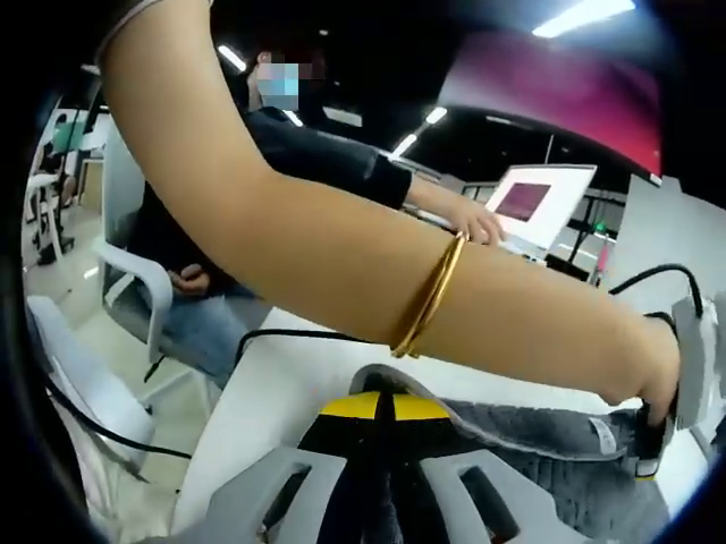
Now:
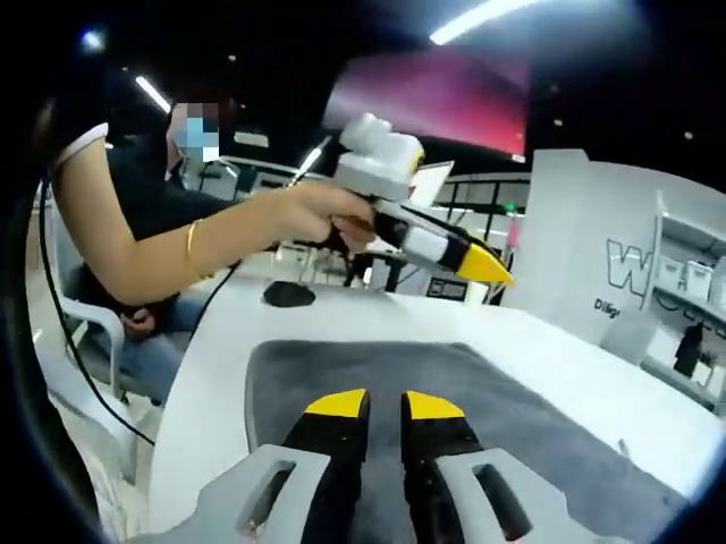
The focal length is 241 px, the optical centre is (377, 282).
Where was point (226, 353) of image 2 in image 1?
[310, 381]
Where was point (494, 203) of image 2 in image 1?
[585, 220]
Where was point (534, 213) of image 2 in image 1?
[627, 241]
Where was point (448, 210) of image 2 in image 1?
hidden
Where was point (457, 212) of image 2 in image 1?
hidden
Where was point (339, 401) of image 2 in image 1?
moved
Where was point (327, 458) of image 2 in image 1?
on the gripper
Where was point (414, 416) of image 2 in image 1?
on the gripper
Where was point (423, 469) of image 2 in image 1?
on the gripper
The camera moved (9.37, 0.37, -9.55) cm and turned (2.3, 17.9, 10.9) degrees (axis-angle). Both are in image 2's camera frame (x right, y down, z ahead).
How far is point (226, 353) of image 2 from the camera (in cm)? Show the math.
In image 1: (310, 381)
Lens distortion: too large to triangulate
Estimated depth ≈ 21.6 cm
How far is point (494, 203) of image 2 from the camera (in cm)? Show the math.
In image 1: (585, 220)
Lens distortion: too large to triangulate
Estimated depth ≈ 349.8 cm
